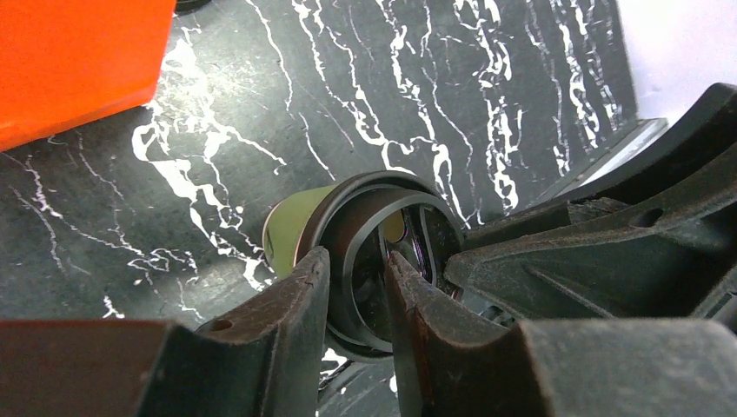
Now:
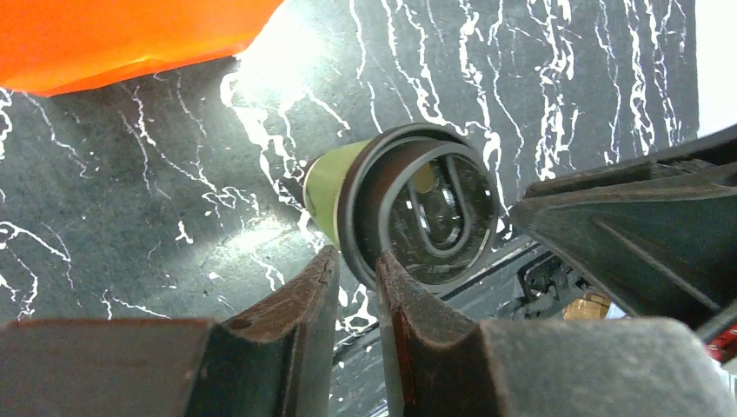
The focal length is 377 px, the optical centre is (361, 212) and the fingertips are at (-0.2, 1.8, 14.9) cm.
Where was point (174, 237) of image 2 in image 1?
[101, 315]
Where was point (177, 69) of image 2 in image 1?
[75, 130]
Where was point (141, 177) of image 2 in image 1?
[49, 256]
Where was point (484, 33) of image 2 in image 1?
[415, 45]
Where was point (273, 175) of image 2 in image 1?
[208, 228]
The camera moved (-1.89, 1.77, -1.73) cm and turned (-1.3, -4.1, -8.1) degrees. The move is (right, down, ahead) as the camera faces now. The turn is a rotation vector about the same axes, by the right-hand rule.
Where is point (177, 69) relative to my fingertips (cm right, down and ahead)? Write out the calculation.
In image 1: (75, 130)
Lens distortion: small
Without the rotation = (75, 130) rotated by (1.3, 4.1, 8.1) degrees = (128, 89)
Parallax in x = 128 - 177 = -49 px
Pixels from centre = 128 - 361 = -233 px
Depth = (focal length * move right - pixels from centre * move ahead) / parallax = (377 * (-1.89) - (-233) * (-1.73)) / (-49) = (-712.53 - 403.09) / (-49) = -1115.62 / (-49) = 22.8 cm
Right of the camera = (x - centre x) * depth / focal length = (177 - 361) * 22.8 / 377 = -11.1 cm
Down from the camera = (y - centre y) * depth / focal length = (69 - 212) * 22.8 / 377 = -8.6 cm
From the fingertips = (right, down, depth) - fingertips = (-11.1, -8.6, 22.8) - (-0.2, 1.8, 14.9) = (-10.9, -10.4, 7.9) cm
Is that point where the fingertips would close? no
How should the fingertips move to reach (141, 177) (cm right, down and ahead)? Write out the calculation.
In image 1: (49, 256)
Lens distortion: small
Without the rotation = (49, 256) rotated by (1.3, 4.1, 8.1) degrees = (90, 205)
Parallax in x = 90 - 141 = -51 px
Pixels from centre = 90 - 361 = -271 px
Depth = (focal length * move right - pixels from centre * move ahead) / parallax = (377 * (-1.89) - (-271) * (-1.73)) / (-51) = (-712.53 - 468.83) / (-51) = -1181.36 / (-51) = 23.2 cm
Right of the camera ~ -13.8 cm
Down from the camera ~ -2.1 cm
From the fingertips = (right, down, depth) - fingertips = (-13.8, -2.1, 23.2) - (-0.2, 1.8, 14.9) = (-13.6, -3.9, 8.3) cm
Is that point where the fingertips would close? no
